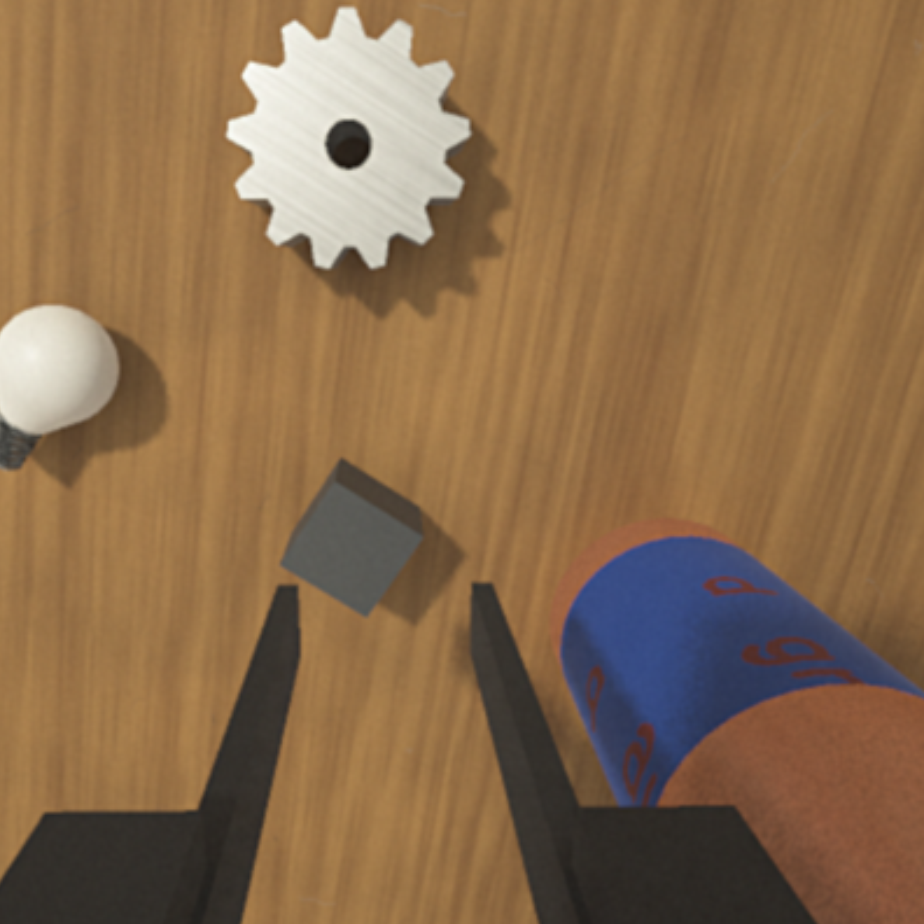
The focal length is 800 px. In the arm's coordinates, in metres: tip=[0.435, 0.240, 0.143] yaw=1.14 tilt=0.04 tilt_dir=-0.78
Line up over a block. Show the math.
Block: at (353, 537)
Going straight down, the gripper lands at: (386, 535)
Gap right in the image ≈ -0.007 m
Gap up in the image ≈ -0.001 m
Image right, in the arm's axes = (cos(yaw), sin(yaw)) = (cos(1.14), sin(1.14)) = (0.418, 0.909)
Image up, in the arm's axes = (-sin(yaw), cos(yaw)) = (-0.909, 0.418)
Move = gap right × image right + gap up × image up = -0.007 × (0.418, 0.909) + (-0.001) × (-0.909, 0.418) = (-0.002, -0.007) m
Goal = tip + move = (0.435, 0.240) + (-0.002, -0.007) = (0.433, 0.233) m
Distance to move = √((-0.002)² + (-0.007)²) = 0.007 m
Lined up before moving (within 0.02 m)? 0.007 < 0.02, so yes
